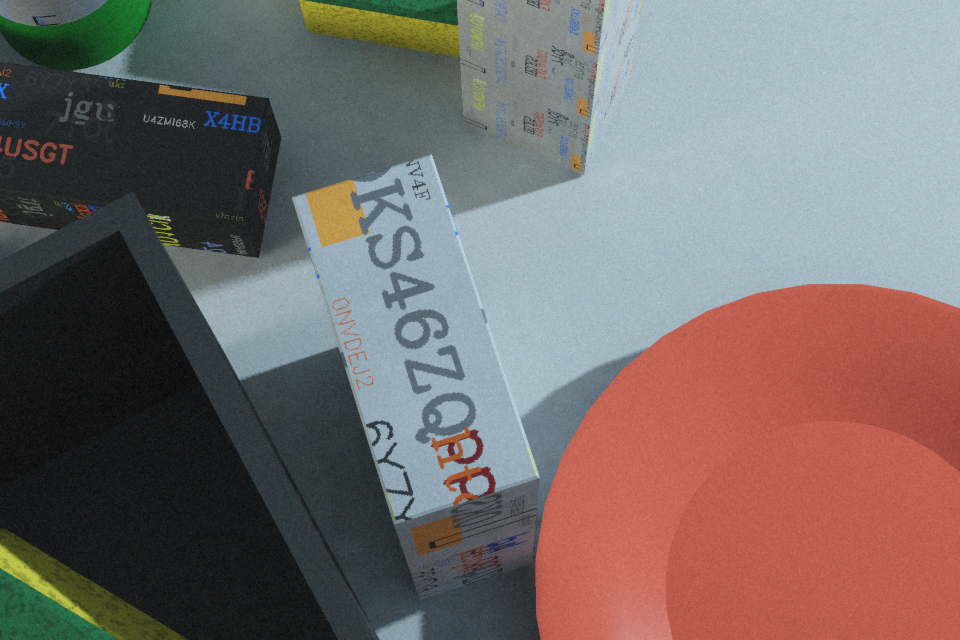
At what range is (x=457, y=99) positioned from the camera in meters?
0.711

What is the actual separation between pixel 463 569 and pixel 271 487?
13.8 cm

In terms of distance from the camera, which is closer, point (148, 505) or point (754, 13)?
point (148, 505)

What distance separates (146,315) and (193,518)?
0.104 metres

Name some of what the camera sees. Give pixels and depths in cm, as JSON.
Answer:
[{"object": "box", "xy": [424, 374], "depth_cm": 51.5}]

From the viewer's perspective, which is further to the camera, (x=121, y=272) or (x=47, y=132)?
(x=47, y=132)

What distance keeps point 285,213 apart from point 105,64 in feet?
0.296

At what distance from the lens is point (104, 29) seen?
695 mm

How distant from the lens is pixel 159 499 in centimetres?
67.0

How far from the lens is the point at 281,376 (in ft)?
2.244

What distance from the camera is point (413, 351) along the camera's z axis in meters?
0.516

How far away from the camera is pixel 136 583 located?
662mm

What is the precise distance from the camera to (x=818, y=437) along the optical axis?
0.672 metres

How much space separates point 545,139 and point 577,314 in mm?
63

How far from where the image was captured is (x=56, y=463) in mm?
674

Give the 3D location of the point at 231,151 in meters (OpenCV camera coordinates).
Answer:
(-0.086, -0.058, 0.663)

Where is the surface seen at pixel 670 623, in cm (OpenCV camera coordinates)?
(6.5, 10.3, 65.5)
